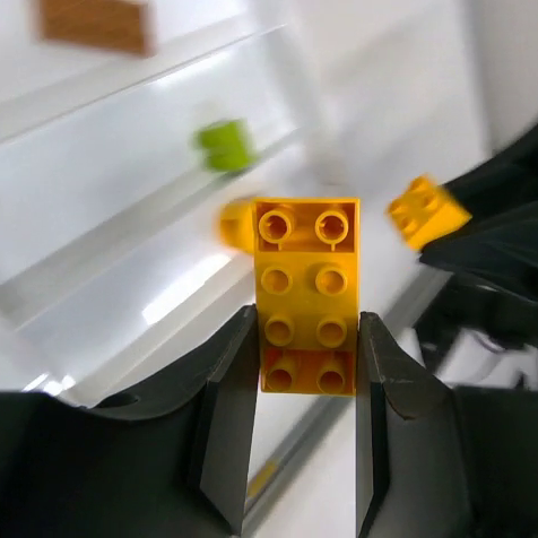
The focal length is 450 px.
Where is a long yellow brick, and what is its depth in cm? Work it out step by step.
Pixel: (306, 292)
Edge pixels: (306, 199), (306, 392)
Apparent size = 392 − 199 = 193 px
Actual size ≈ 6.0 cm
Depth = focal length × actual size / apparent size = 450 × 6.0 / 193 = 14.0 cm
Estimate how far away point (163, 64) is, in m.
0.298
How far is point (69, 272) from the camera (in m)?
0.269
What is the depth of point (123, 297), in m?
0.296
